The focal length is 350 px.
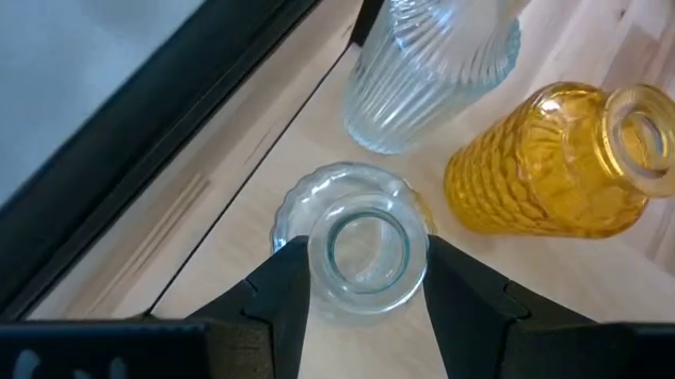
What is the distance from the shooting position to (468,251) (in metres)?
0.21

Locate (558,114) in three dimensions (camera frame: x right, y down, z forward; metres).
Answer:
(0.089, -0.030, 0.138)

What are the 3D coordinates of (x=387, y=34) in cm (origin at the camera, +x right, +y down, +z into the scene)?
(1.9, -5.9, 13.1)

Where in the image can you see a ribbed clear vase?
[423,72]

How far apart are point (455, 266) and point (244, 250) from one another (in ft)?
0.42

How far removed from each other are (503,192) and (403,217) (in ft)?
0.26

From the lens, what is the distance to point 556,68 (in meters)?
0.31

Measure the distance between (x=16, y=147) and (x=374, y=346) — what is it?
0.24 meters

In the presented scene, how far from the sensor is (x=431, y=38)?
0.12m

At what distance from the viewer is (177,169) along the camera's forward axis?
22.5 centimetres

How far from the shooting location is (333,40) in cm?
26.4

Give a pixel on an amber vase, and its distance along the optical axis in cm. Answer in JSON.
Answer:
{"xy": [550, 159], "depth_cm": 13.7}

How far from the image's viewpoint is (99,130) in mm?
212

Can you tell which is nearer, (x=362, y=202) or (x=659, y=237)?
(x=362, y=202)

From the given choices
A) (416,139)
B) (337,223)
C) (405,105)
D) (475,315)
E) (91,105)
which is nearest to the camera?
(475,315)

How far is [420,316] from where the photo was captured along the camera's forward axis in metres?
0.20

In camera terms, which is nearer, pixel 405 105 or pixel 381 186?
pixel 381 186

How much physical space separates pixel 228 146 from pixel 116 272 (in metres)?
0.10

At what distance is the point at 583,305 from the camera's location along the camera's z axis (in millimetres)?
222
